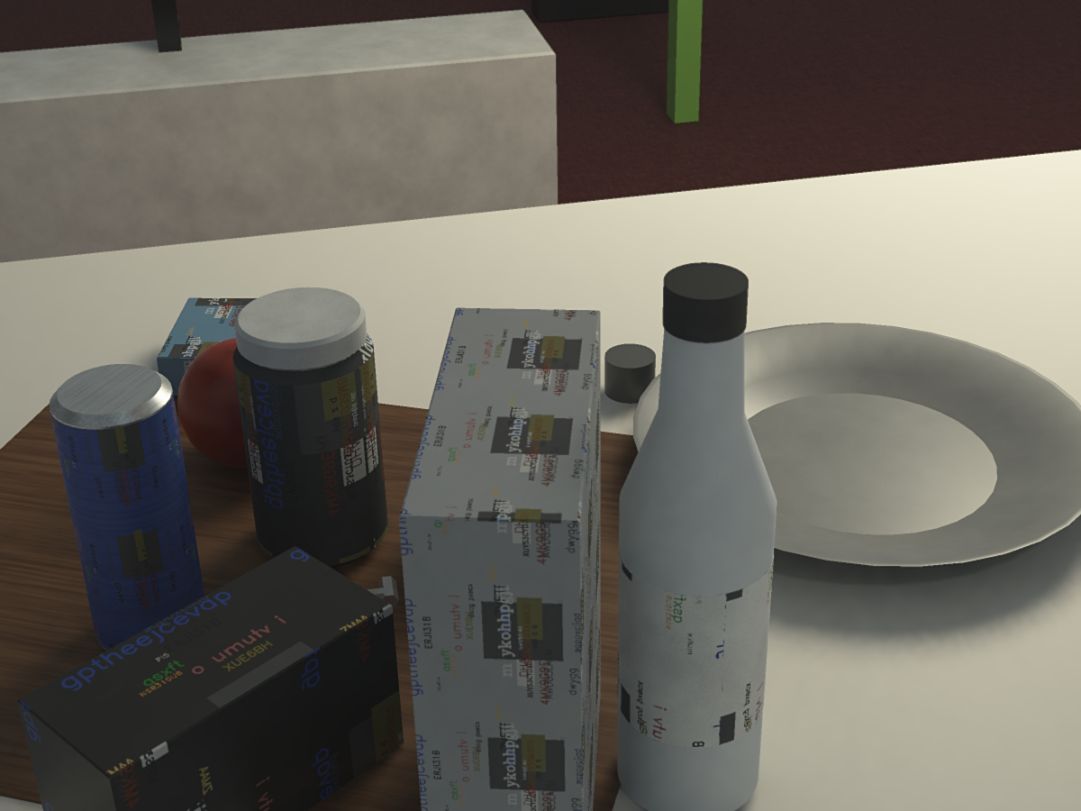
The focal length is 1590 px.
the jar at (x=311, y=423) depth (from camera) - 757 mm
the bottle at (x=695, y=564) camera distance - 587 mm
closer one (the spot at pixel (x=387, y=451), the spot at pixel (x=491, y=656)) - the spot at pixel (x=491, y=656)
the jar at (x=311, y=423) → the box at (x=507, y=565) length - 273 mm
the box at (x=507, y=565) distance from lens - 506 mm
